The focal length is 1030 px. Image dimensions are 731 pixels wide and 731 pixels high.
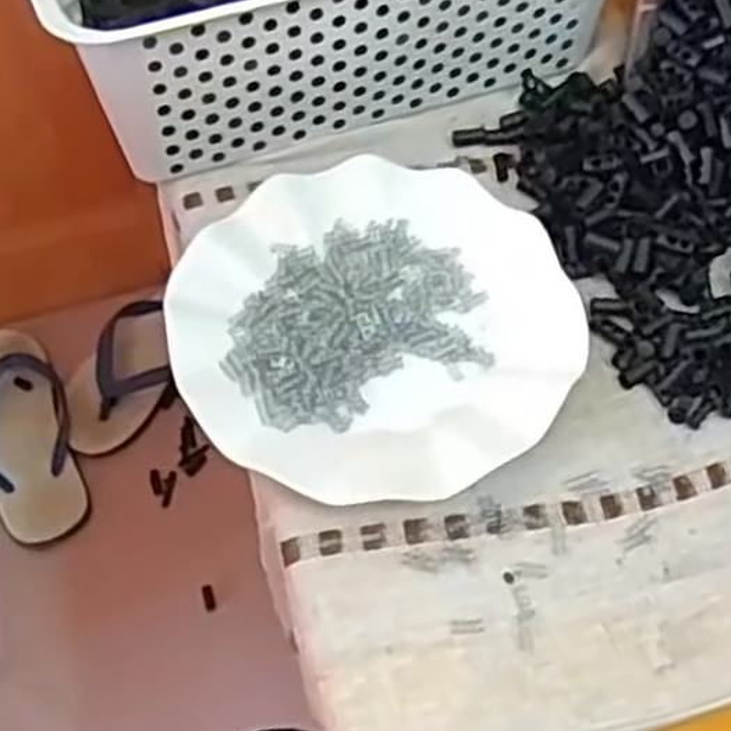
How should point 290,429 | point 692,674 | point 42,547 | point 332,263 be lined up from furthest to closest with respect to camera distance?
point 42,547 > point 332,263 > point 290,429 > point 692,674

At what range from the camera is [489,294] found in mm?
495

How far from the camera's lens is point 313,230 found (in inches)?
20.20

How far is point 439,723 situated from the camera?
1.320 feet

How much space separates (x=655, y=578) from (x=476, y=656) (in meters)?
0.082

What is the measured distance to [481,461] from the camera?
443mm

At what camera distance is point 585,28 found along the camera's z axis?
21.72 inches

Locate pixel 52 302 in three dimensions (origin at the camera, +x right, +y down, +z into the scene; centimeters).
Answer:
(-31.5, -6.4, 104.0)

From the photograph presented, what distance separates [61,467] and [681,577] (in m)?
0.695

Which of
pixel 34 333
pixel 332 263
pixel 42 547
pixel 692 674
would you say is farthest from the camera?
pixel 34 333

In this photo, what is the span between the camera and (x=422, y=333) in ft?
1.596

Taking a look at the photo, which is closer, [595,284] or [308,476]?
[308,476]

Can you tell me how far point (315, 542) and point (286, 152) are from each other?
22.1cm

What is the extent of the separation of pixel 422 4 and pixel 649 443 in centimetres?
23.7

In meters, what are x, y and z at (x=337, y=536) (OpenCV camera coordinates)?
(-0.012, 0.072, 0.440)

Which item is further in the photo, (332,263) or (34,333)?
(34,333)

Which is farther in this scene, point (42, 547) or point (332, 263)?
point (42, 547)

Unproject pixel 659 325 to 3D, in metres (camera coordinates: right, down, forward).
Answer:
(0.140, -0.019, 0.485)

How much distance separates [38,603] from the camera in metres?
0.941

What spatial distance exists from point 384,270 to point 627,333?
0.394ft

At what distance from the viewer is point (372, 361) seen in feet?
1.561

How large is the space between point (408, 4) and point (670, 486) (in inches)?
10.17

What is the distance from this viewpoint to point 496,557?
43.4cm
